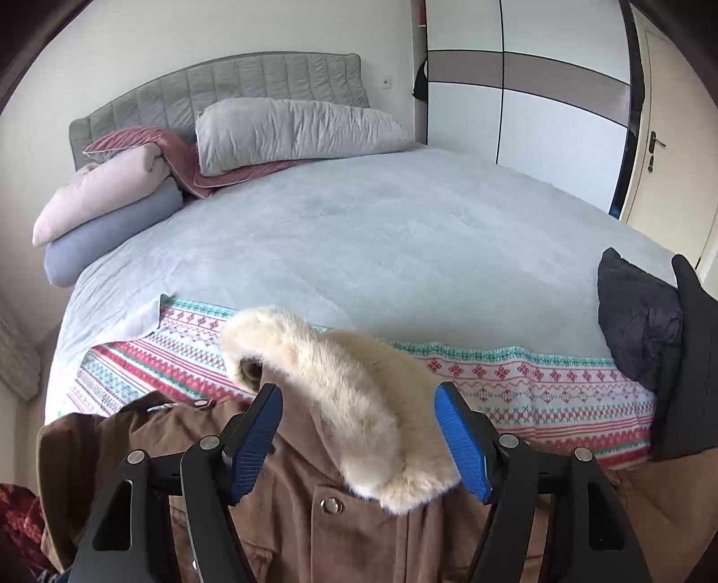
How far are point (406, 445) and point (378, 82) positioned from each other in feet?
7.316

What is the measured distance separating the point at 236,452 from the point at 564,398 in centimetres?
35.5

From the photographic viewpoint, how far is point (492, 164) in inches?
40.66

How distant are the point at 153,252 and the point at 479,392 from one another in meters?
0.771

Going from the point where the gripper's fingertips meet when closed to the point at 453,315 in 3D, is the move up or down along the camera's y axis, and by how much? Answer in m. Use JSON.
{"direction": "up", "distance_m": 0.036}

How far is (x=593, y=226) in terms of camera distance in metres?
0.615

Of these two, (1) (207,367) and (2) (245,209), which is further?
(2) (245,209)

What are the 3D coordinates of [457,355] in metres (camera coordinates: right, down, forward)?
(0.117, 0.049, 0.324)

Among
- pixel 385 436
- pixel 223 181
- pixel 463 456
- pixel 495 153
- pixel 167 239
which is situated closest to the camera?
pixel 463 456

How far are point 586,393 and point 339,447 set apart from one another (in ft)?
1.078

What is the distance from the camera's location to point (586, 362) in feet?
0.976

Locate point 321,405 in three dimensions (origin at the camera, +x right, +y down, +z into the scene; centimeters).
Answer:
(-2.4, 5.2, 15.5)

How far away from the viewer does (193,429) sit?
0.210 metres

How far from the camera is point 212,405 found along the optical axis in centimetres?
23.6

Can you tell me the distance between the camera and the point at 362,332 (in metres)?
0.356

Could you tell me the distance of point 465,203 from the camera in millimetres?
665

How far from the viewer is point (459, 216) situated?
0.605 m

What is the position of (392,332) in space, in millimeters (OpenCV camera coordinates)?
(39, 22, 356)

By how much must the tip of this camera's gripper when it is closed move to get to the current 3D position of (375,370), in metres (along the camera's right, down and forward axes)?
(0.008, 0.002, 0.064)

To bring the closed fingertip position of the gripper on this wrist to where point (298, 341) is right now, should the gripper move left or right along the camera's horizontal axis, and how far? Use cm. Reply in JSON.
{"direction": "left", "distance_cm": 4.0}

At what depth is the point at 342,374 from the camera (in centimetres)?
15.9

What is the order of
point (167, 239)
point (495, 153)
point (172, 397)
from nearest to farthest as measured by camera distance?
point (172, 397) < point (167, 239) < point (495, 153)

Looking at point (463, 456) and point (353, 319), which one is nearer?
point (463, 456)

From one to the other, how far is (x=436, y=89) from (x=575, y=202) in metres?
1.628

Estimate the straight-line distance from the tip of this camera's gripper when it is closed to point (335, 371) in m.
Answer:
0.034

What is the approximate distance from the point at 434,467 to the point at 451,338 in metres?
0.214

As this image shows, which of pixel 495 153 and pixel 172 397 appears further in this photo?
pixel 495 153
